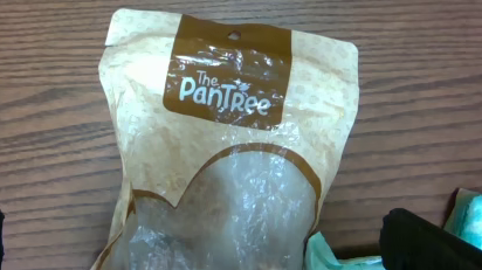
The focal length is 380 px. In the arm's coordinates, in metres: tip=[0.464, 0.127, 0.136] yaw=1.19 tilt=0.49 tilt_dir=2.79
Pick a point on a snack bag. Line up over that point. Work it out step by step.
Snack bag: at (233, 147)
Where the gripper would land: (204, 163)
Offset right in the picture ~ 0.016 m
Offset up in the picture ~ 0.009 m
Picture right, in the arm's axes = (cos(yaw), sin(yaw)) = (cos(1.19), sin(1.19)) = (0.372, 0.928)
Picture up, in the arm's axes = (-sin(yaw), cos(yaw)) = (-0.928, 0.372)
Move = offset right * picture right + offset up * picture up = 0.016 * (0.372, 0.928) + 0.009 * (-0.928, 0.372) = (-0.002, 0.018) m
Goal = tip + move = (0.464, 0.127) + (-0.002, 0.018) = (0.462, 0.145) m
Length of the move = sqrt((-0.002)**2 + 0.018**2) = 0.018 m
Already lined up (within 0.02 m)? 0.018 < 0.02, so yes
